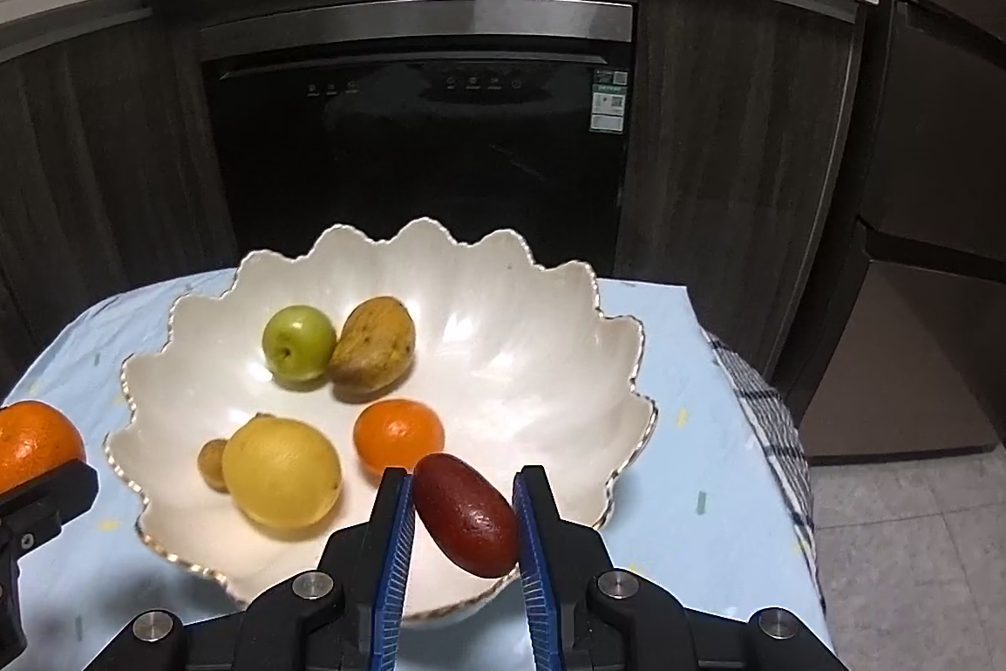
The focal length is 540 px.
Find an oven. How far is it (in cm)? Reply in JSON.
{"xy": [418, 135], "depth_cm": 68.7}
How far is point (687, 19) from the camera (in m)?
0.542
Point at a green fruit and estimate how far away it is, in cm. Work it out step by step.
Location: (296, 344)
Edge pixels: (299, 304), (299, 387)
Size in pixels = 387 − 304 = 83 px
Actual size ≈ 5.3 cm
Distance = focal length × actual size / size in pixels = 540 × 5.3 / 83 = 34.5 cm
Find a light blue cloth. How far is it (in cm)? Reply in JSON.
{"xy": [708, 466], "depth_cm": 27.9}
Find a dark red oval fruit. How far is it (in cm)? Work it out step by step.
Location: (464, 514)
Edge pixels: (436, 545), (494, 487)
Size in pixels = √((494 − 436)² + (545 − 487)²) = 82 px
Actual size ≈ 1.7 cm
Distance = focal length × actual size / size in pixels = 540 × 1.7 / 82 = 11.2 cm
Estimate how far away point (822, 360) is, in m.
0.709
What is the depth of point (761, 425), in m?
0.308
